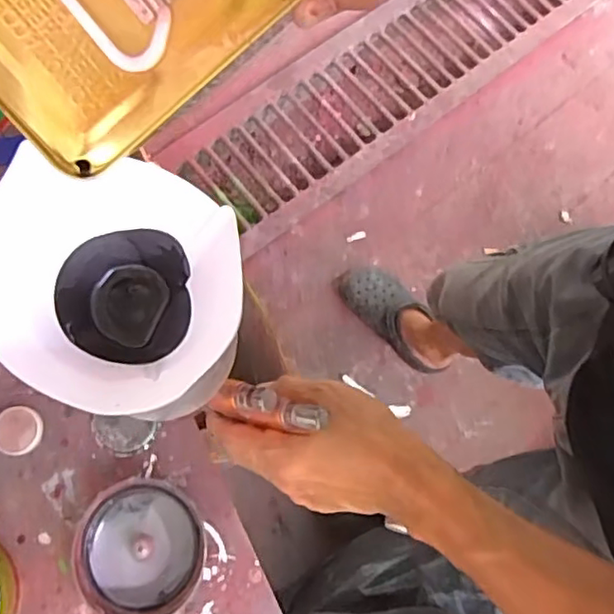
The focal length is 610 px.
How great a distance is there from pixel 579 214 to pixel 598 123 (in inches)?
11.09

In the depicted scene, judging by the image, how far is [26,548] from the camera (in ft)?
1.698

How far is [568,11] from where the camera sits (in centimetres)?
157.4

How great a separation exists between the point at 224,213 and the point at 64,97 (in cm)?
8.9

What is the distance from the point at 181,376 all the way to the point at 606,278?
1.280 feet

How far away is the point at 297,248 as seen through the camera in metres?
1.328

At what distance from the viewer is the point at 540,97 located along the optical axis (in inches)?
60.36

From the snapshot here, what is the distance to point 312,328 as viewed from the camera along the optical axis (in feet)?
4.347

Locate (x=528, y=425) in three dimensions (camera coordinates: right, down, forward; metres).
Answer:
(0.433, 0.225, 1.317)

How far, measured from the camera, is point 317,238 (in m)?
1.347

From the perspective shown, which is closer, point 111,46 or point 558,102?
point 111,46

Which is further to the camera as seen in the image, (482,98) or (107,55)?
(482,98)

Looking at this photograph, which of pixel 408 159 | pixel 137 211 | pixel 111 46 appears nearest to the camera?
pixel 111 46

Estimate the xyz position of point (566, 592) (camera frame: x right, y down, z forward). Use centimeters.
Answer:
(13.3, 14.6, 36.1)

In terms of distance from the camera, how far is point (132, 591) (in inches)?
20.13

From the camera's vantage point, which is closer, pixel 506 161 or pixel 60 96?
pixel 60 96

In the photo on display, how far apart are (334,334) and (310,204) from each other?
0.936 ft

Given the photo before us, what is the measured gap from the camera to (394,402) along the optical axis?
1310mm

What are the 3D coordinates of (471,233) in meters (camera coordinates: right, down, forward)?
(0.368, -0.176, 1.435)

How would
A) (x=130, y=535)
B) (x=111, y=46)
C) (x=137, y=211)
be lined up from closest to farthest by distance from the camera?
(x=111, y=46) → (x=137, y=211) → (x=130, y=535)

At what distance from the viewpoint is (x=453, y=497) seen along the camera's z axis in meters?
0.392

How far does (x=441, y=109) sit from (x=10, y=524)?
49.95 inches

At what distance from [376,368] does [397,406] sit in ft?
0.291
